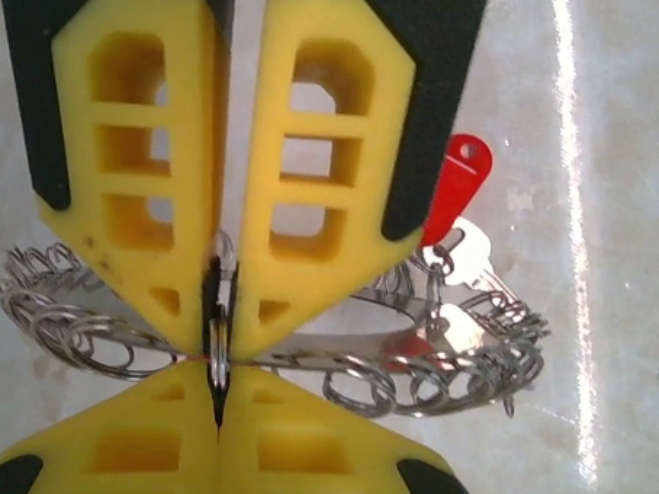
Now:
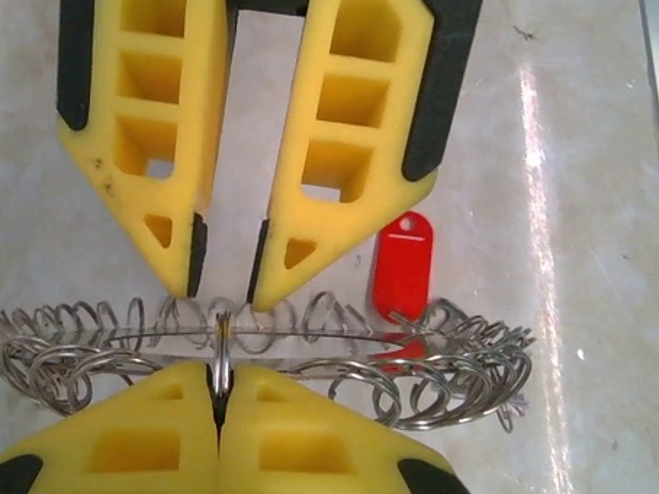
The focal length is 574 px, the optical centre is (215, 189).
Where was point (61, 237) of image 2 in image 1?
hidden
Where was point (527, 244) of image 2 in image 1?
[570, 171]
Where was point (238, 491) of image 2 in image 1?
on the gripper
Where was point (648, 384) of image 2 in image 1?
out of view
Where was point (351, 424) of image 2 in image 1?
on the gripper
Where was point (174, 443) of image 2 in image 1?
on the gripper
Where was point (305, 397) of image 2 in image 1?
on the gripper
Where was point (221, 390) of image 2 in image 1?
on the gripper
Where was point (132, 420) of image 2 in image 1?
on the gripper
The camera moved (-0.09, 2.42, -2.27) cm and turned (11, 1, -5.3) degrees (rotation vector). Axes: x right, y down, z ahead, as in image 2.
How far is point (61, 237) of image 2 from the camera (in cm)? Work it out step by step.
In image 1: hidden, so can't triangulate
Depth ≈ 27.4 cm
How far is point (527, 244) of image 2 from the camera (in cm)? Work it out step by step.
In image 1: (570, 171)
Lens distortion: small
With the camera's turn undone = (570, 171) rotated by (-11, -1, 5.3) degrees = (558, 314)
Shift in y = 314 − 244 = 70 px
Pixels from centre = 314 − 189 = 125 px
Depth = (focal length × move down − pixels from centre × move ahead) ÷ shift = (574 × 2.42 − 125 × (-2.27)) ÷ 70 = (1389.08 − (-283.75)) ÷ 70 = 1672.83 ÷ 70 = 23.9 cm
